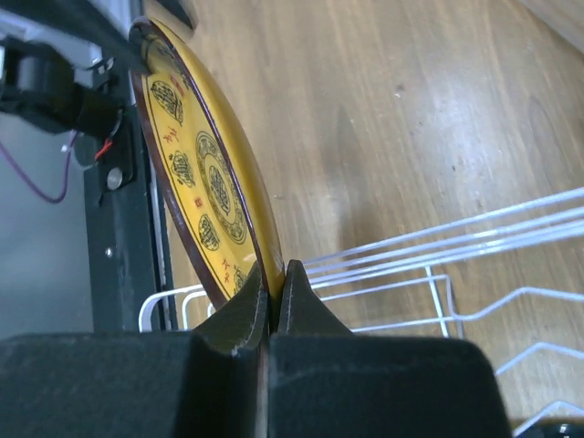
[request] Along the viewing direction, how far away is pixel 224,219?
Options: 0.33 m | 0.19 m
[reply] 0.19 m
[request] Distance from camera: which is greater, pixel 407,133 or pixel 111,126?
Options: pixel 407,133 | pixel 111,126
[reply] pixel 111,126
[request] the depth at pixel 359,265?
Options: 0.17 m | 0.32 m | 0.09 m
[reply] 0.32 m
